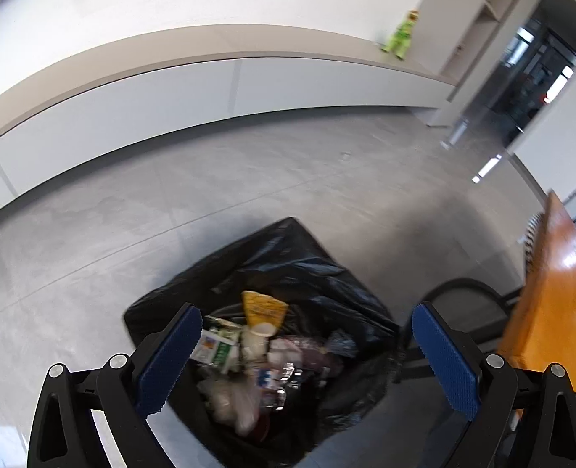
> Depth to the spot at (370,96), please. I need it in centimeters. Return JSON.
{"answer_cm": 85.6}
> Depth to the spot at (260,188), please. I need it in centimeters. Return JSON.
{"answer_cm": 76.3}
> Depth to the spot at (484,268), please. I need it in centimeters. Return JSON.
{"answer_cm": 83.8}
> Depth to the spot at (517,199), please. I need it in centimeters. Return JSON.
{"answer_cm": 132.3}
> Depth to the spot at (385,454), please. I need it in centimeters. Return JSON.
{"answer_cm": 42.4}
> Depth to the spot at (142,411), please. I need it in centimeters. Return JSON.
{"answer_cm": 5.4}
